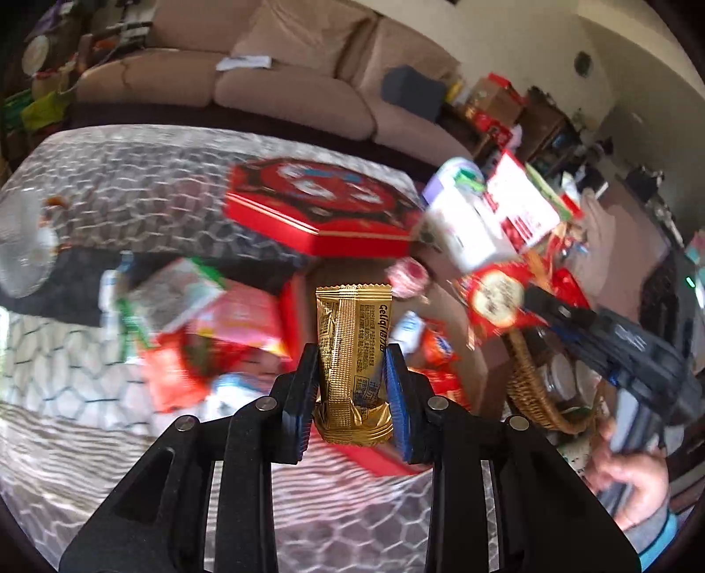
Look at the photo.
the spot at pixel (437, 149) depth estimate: 111cm
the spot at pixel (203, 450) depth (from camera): 6cm
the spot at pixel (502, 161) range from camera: 47cm
